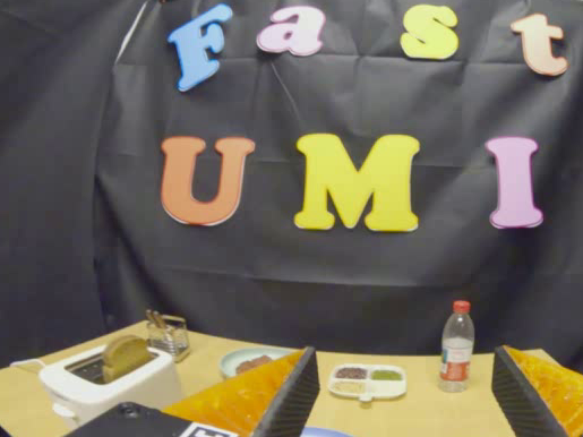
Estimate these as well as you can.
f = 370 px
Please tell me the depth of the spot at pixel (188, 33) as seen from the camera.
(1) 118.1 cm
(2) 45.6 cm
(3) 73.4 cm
(1)
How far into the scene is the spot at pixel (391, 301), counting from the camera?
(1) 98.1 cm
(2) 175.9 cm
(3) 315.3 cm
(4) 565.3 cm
(1)
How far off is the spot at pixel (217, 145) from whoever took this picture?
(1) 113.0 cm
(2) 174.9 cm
(1)
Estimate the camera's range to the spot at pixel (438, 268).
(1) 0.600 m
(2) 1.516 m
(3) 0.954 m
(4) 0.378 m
(3)
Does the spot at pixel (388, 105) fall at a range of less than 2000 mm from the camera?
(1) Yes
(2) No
(1)
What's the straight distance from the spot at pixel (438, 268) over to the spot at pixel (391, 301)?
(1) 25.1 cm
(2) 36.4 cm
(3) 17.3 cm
(3)
